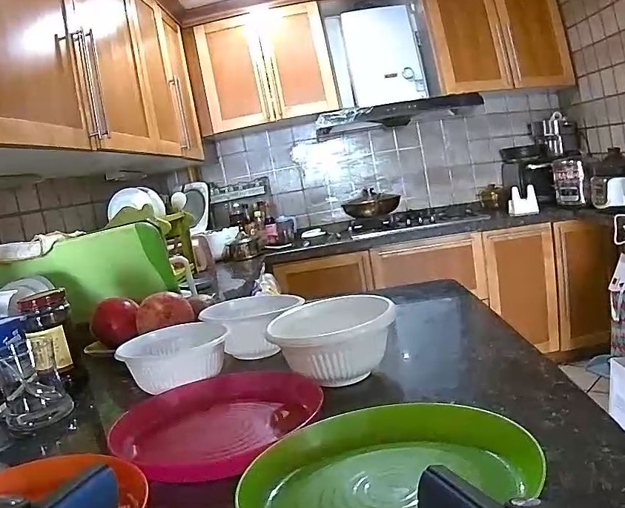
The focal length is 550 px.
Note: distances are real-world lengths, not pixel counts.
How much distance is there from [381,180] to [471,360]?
2851mm

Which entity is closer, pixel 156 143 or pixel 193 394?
pixel 193 394

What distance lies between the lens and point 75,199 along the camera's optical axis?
6.606ft

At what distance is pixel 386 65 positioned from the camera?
114.37 inches

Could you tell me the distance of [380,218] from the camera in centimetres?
309.6

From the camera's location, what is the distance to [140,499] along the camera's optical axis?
1.047ft

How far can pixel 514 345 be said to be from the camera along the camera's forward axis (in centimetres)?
53.7

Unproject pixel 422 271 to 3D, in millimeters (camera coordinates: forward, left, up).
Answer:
(2783, -557, -78)

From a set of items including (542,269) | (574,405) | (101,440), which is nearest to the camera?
(574,405)

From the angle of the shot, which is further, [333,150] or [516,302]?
[333,150]

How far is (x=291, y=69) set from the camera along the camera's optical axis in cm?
291.2

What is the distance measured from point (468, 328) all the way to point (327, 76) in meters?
2.529

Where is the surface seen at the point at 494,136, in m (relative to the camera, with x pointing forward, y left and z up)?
(3.223, -1.112, 0.738)

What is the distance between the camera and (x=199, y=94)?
115.07 inches

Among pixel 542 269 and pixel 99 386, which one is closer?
pixel 99 386

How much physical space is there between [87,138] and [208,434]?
1.222 m

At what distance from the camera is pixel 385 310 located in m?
0.532

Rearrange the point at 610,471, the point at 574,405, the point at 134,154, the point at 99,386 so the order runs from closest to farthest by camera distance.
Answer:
the point at 610,471, the point at 574,405, the point at 99,386, the point at 134,154

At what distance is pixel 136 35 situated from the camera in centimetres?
201.1

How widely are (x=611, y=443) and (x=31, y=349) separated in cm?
60.6

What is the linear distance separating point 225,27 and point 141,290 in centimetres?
237.2

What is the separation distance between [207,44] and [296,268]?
1342 mm

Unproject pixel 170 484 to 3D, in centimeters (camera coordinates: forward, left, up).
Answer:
(36.5, 10.2, -16.5)
